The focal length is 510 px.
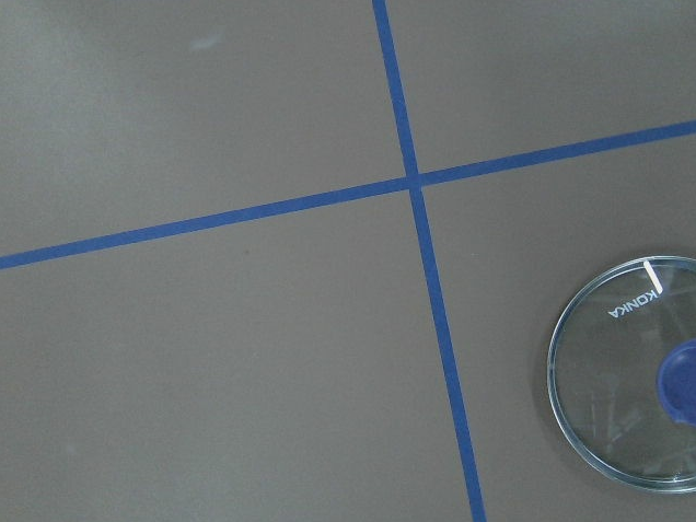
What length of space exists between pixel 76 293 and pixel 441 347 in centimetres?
29.6

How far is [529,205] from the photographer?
0.393 meters

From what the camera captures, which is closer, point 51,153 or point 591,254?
point 591,254

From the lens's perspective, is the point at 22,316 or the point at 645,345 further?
the point at 22,316

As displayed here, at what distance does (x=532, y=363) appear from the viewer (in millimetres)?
389

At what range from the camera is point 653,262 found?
38.1 cm

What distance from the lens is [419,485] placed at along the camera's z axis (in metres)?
0.390

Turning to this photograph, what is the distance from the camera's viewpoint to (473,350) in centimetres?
39.2

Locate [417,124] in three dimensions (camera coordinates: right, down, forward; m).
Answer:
(0.055, -0.108, 0.401)

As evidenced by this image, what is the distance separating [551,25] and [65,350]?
18.29 inches

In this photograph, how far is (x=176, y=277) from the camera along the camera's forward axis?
0.407m

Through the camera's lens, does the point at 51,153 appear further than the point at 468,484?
Yes

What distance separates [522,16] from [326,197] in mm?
209

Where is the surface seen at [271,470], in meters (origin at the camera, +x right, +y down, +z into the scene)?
(-0.060, 0.164, 0.397)

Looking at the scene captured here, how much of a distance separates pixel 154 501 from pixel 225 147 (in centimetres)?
28.8

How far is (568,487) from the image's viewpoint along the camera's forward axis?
38.4 centimetres

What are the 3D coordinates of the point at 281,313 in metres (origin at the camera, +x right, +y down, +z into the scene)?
(-0.052, 0.042, 0.401)

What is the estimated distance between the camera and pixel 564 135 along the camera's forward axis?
39.4 cm

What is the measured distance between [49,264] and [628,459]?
1.570ft

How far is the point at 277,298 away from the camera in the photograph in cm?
40.2

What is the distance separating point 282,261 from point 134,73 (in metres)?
0.196
